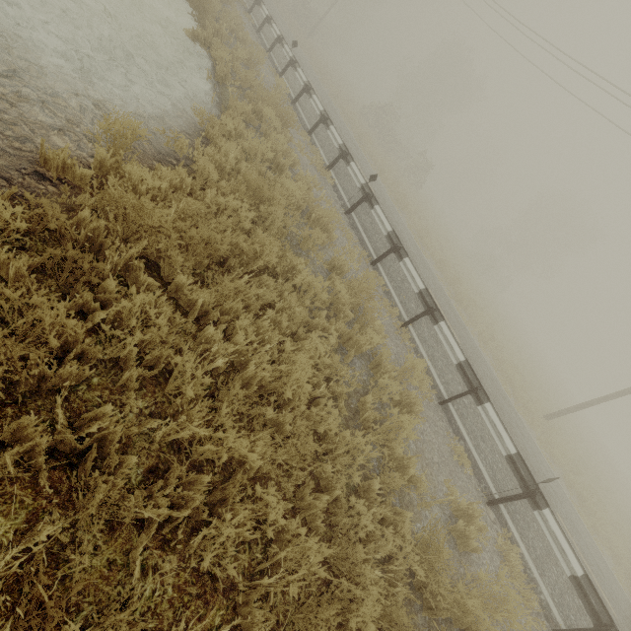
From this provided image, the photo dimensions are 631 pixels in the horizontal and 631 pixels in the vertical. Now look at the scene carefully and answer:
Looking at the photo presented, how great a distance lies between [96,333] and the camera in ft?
8.93

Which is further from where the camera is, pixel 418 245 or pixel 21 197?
pixel 418 245

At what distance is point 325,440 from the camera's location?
396 centimetres

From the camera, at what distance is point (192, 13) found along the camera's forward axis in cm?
938

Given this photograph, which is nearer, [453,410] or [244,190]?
[244,190]

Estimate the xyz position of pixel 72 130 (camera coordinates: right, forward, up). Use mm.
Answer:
(-2938, 3814, 2235)

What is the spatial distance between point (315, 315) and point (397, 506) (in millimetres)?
2977

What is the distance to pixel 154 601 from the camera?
2.10 meters

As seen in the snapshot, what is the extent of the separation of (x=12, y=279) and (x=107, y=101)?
12.3 feet

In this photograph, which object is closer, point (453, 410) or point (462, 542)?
point (462, 542)

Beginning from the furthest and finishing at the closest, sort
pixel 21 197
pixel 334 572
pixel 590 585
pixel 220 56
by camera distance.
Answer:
pixel 220 56
pixel 590 585
pixel 334 572
pixel 21 197

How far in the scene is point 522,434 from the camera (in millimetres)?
10422

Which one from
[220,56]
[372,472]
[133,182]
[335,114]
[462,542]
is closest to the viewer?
[133,182]

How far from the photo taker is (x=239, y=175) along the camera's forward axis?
223 inches

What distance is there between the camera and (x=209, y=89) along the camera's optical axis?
25.3 ft

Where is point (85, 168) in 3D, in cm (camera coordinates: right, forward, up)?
(-263, 360, 168)

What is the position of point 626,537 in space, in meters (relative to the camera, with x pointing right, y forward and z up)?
(13.75, 13.95, -9.83)

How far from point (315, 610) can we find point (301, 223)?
5.97 metres

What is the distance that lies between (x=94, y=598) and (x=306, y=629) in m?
1.73

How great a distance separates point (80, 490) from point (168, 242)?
2.51 meters

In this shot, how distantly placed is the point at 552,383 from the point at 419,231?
25.3 m

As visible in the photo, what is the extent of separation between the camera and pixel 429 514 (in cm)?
462
